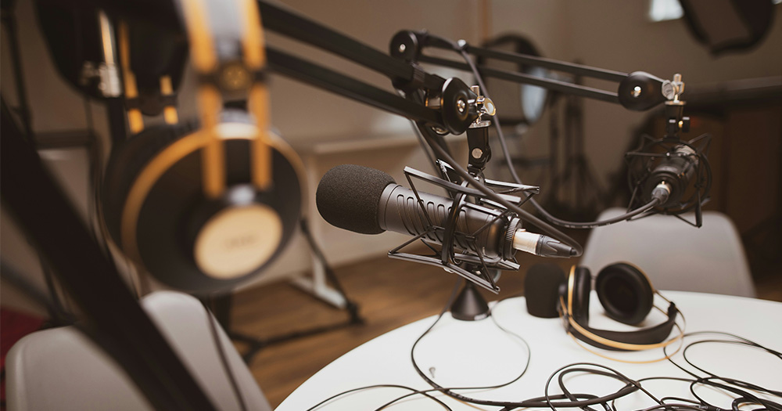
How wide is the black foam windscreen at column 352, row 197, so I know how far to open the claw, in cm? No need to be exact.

roughly 6 cm

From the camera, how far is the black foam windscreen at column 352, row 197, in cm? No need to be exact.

roughly 47 cm

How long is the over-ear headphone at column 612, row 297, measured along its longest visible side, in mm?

roughly 212 mm

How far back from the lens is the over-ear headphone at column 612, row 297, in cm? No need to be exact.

roughly 76 cm

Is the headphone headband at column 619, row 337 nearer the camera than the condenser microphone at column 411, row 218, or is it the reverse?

the condenser microphone

